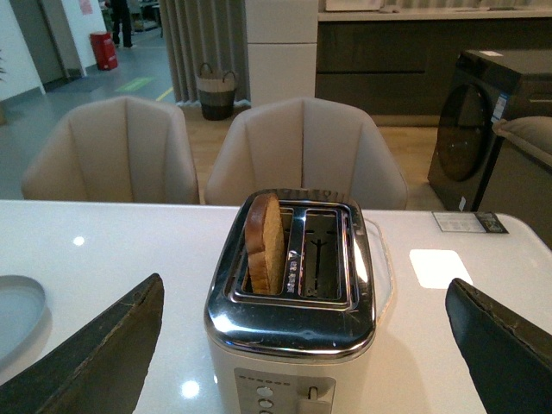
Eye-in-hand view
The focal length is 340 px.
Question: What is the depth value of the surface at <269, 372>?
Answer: 27.9 cm

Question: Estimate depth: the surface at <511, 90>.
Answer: 152.7 cm

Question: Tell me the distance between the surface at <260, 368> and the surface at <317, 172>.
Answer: 70.1 cm

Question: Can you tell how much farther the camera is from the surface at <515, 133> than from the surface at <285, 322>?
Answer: 117.5 cm

